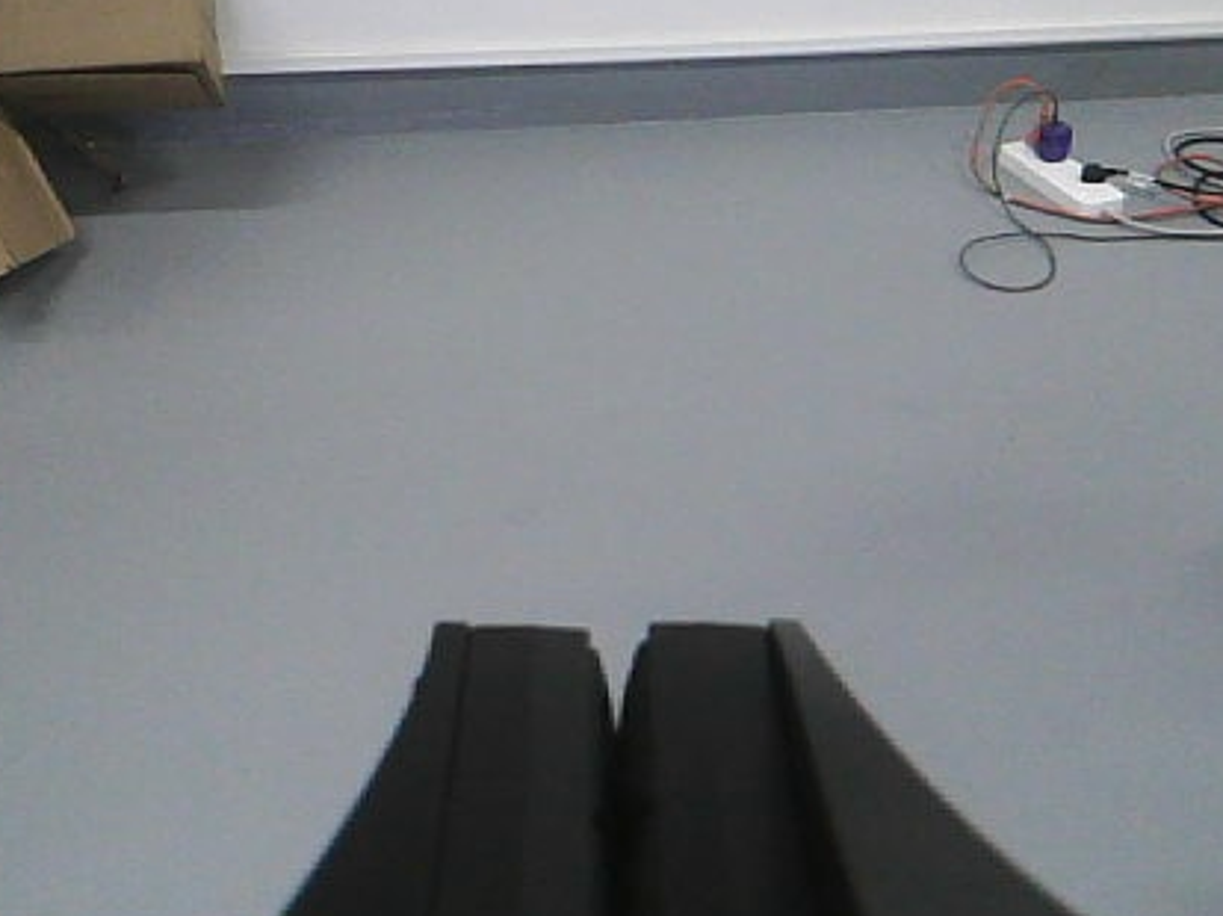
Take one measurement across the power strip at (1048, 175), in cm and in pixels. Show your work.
True size ≈ 19.7 cm
Opposite edges: (1000, 156), (1120, 204)
Apparent size = √((1120 − 1000)² + (204 − 156)²) = 129 px
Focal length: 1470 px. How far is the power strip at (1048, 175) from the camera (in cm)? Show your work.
Distance = focal length × true size / apparent size = 1470 × 19.7 / 129 = 224.5 cm
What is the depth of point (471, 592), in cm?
146.1
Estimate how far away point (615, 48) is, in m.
2.330
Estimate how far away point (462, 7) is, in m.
2.264
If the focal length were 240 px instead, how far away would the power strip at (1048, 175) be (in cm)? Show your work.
Distance = focal length × true size / apparent size = 240 × 19.7 / 129 = 36.7 cm
